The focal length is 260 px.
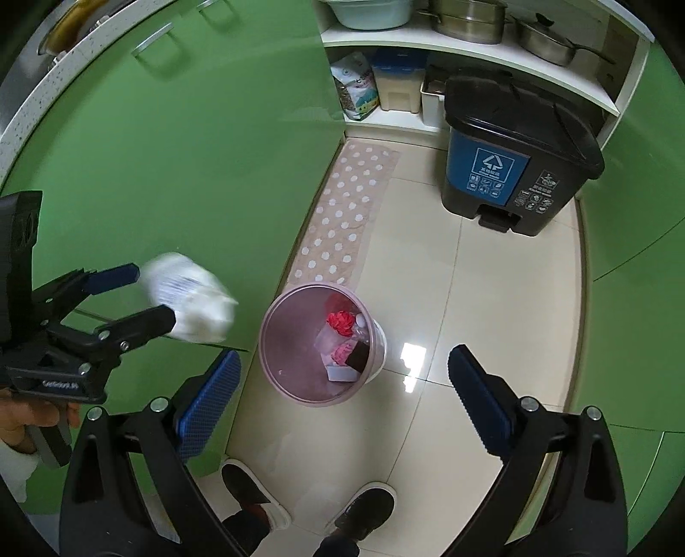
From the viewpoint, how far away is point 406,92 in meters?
0.704

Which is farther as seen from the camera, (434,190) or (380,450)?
(434,190)

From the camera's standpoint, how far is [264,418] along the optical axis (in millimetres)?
646

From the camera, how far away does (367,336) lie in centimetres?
55.8

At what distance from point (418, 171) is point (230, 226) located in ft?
2.123

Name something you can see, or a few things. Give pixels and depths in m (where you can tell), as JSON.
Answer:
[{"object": "pink waste bin", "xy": [283, 343], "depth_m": 0.491}, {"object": "dotted mat", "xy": [343, 223], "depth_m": 0.806}, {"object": "blurred paper cup", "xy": [189, 298]}]

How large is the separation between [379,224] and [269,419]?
659 mm

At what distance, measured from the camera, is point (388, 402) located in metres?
0.608

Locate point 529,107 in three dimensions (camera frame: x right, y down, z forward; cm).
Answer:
(42.0, -38.1, 38.2)

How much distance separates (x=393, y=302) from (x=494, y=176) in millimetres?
418

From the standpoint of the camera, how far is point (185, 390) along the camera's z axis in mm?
74

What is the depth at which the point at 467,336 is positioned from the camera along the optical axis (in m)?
0.621

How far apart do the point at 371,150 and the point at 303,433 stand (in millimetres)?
955

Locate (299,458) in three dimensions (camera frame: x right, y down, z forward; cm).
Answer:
(-11.8, 49.5, 59.1)

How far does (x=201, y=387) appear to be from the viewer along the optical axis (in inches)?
3.05

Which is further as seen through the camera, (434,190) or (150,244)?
(434,190)

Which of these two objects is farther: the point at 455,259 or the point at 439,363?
the point at 455,259

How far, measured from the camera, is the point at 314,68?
55.0 cm
